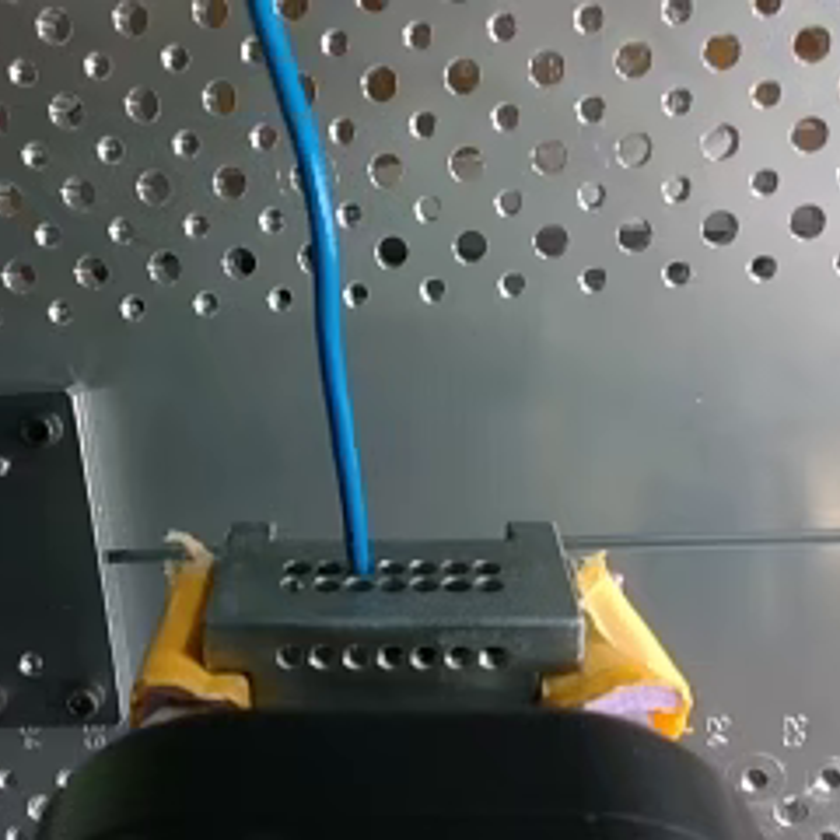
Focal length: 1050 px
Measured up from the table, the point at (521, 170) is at 0 mm.
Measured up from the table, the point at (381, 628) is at 166 mm.
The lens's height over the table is 270 mm.
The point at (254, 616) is 166 mm above the table.
